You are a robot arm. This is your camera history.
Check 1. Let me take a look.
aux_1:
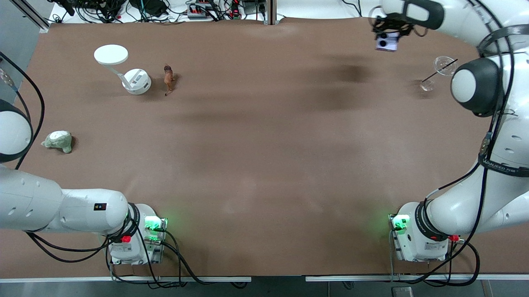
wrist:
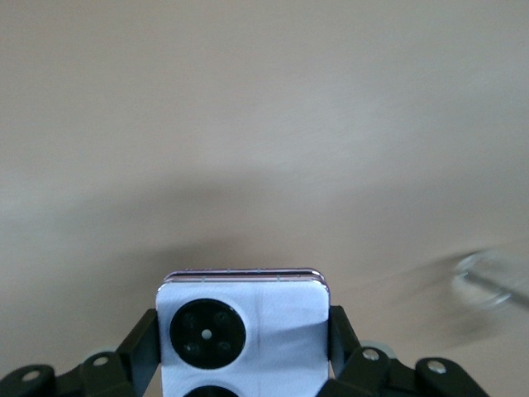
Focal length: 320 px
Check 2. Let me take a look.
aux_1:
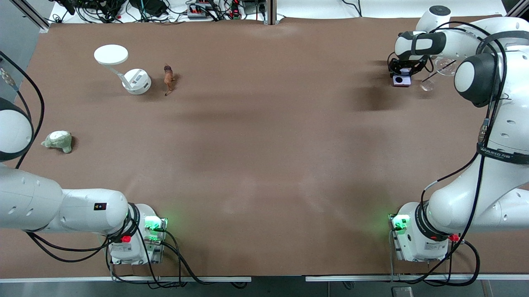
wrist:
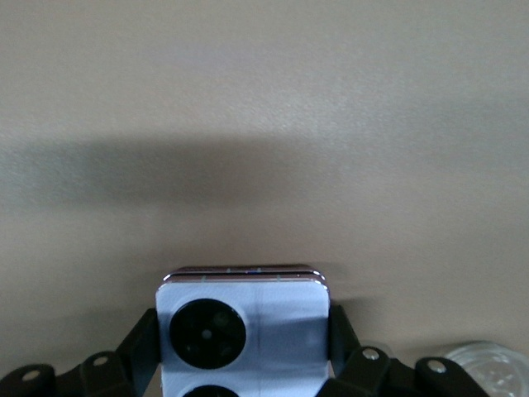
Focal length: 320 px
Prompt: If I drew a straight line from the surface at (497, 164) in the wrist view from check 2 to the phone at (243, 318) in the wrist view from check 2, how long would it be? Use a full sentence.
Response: Going straight from the surface at (497, 164) in the wrist view from check 2 to the phone at (243, 318) in the wrist view from check 2 covers 136 mm.

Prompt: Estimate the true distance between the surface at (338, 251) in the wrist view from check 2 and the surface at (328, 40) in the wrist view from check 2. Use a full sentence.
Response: A straight line from the surface at (338, 251) in the wrist view from check 2 to the surface at (328, 40) in the wrist view from check 2 would be 95 mm long.

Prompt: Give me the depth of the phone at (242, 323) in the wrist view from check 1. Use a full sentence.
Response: The estimated depth of the phone at (242, 323) in the wrist view from check 1 from the camera is 131 mm.

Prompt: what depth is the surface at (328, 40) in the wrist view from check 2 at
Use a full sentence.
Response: The distance between the lens and the surface at (328, 40) in the wrist view from check 2 is 138 mm.

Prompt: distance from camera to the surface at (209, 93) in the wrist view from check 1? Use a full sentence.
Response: From the lens, the surface at (209, 93) in the wrist view from check 1 is about 317 mm away.

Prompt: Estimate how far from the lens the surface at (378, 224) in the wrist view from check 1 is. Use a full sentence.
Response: Looking through the camera, the surface at (378, 224) in the wrist view from check 1 is about 335 mm away.

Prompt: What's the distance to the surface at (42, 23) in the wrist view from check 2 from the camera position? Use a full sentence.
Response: The surface at (42, 23) in the wrist view from check 2 sits 131 mm from the camera.

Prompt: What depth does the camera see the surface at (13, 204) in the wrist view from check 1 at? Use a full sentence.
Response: In camera coordinates, the surface at (13, 204) in the wrist view from check 1 has a depth of 316 mm.

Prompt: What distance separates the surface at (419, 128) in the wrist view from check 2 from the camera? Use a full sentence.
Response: Seen from the camera, the surface at (419, 128) in the wrist view from check 2 lies at a depth of 145 mm.

